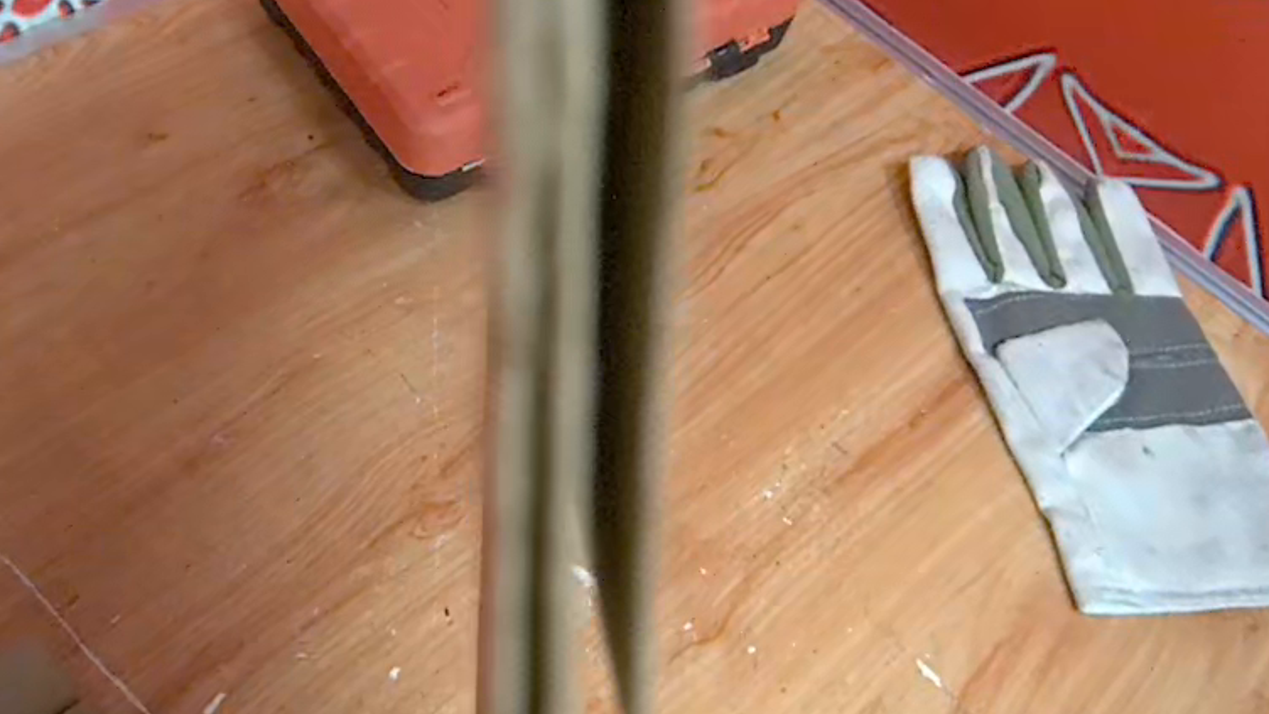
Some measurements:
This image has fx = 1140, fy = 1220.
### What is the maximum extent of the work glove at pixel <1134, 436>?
25.2 centimeters.

